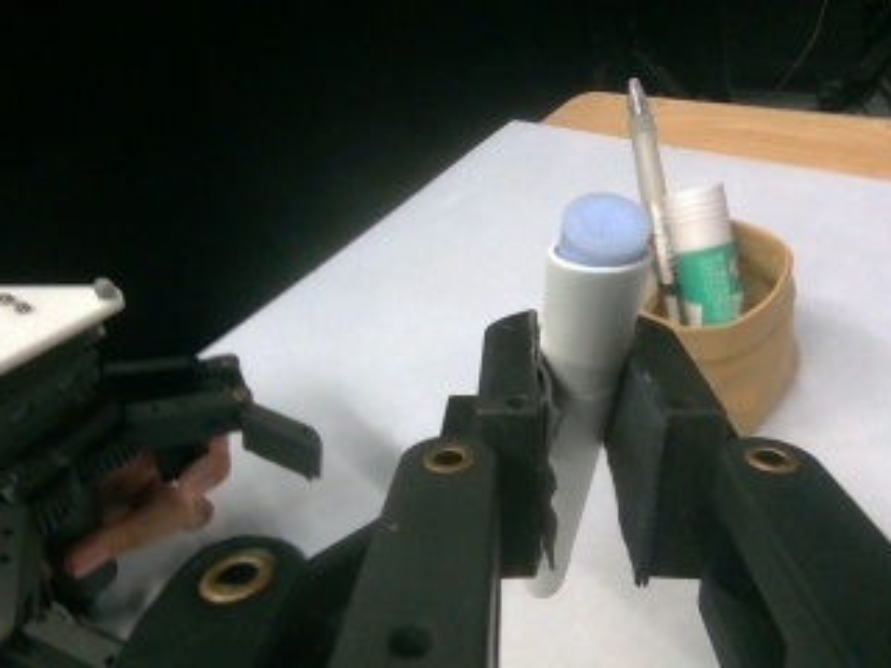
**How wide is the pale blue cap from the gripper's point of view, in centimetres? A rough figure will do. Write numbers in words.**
One centimetre

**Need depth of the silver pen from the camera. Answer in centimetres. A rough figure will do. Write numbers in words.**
Twenty-seven centimetres

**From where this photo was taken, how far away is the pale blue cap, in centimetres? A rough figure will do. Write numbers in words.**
Eight centimetres

